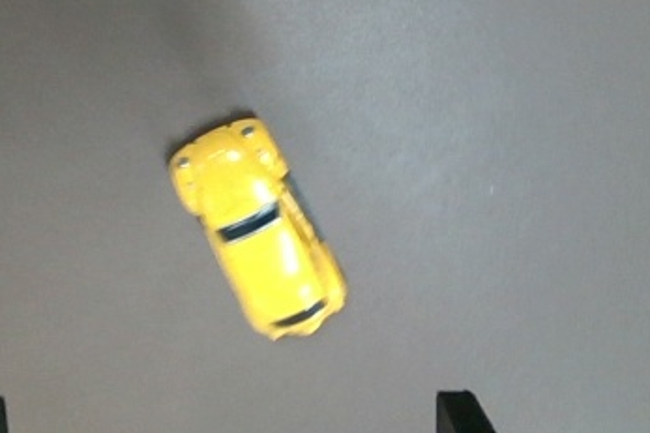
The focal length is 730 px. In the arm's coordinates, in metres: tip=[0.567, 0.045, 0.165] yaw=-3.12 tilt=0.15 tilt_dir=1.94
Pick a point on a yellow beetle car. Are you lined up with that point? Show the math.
Yellow beetle car: pixel (233, 180)
Where the gripper would land: (225, 199)
Error right in the image: about 0.003 m
Error up in the image: about 0.008 m
Image right, in the arm's axes = (cos(yaw), sin(yaw)) = (cos(-3.12), sin(-3.12)) = (-1.000, -0.022)
Image up, in the arm's axes = (-sin(yaw), cos(yaw)) = (0.022, -1.000)
Move = error right * image right + error up * image up = 0.003 * (-1.000, -0.022) + 0.008 * (0.022, -1.000) = (-0.003, -0.008) m
Target = tip + move = (0.567, 0.045) + (-0.003, -0.008) = (0.564, 0.037) m
Length of the move = sqrt((-0.003)^2 + (-0.008)^2) = 0.009 m
Lined up (within 0.02 m)? 0.009 < 0.02, so yes
